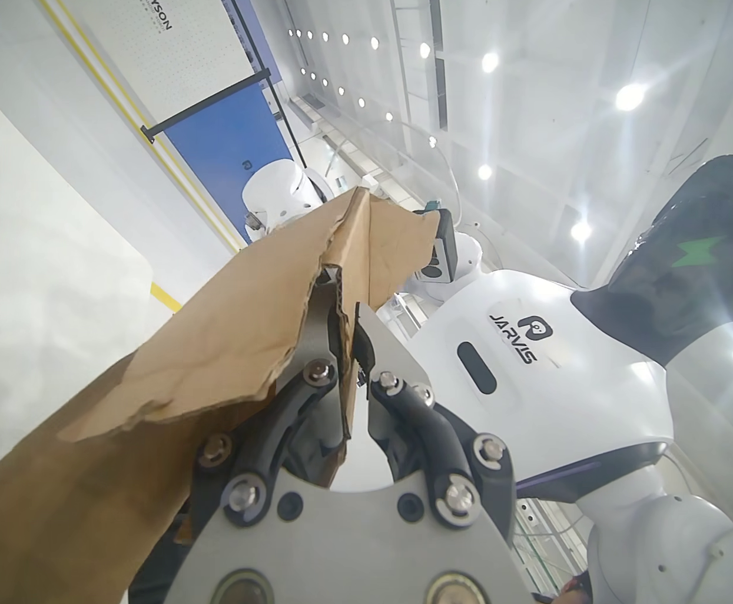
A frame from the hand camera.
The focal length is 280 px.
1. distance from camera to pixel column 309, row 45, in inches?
230.1 in
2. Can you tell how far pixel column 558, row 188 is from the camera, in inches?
156.3 in
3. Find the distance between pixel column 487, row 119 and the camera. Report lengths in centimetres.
422.5 cm
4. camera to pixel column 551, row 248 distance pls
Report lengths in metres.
4.504 m
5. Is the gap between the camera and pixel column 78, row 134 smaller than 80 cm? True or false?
False
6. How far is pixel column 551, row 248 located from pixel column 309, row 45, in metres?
6.386 m
